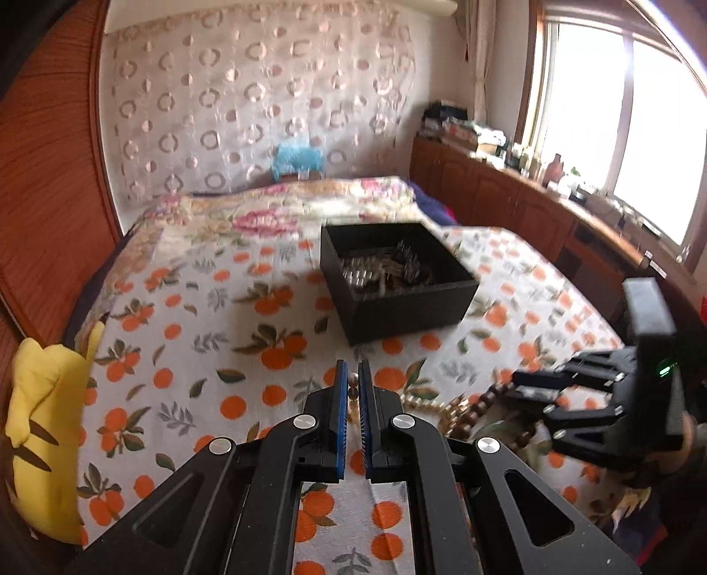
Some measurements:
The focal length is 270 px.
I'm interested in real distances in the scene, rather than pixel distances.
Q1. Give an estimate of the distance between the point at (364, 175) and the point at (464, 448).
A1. About 2.25 m

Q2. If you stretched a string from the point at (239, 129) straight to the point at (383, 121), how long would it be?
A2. About 1.09 m

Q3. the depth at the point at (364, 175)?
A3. About 2.05 m

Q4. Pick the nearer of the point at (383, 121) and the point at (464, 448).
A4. The point at (464, 448)

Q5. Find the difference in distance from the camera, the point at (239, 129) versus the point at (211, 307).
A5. About 1.24 m

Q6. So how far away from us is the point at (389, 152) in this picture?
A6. About 1.98 m

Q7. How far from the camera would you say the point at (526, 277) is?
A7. About 0.36 m

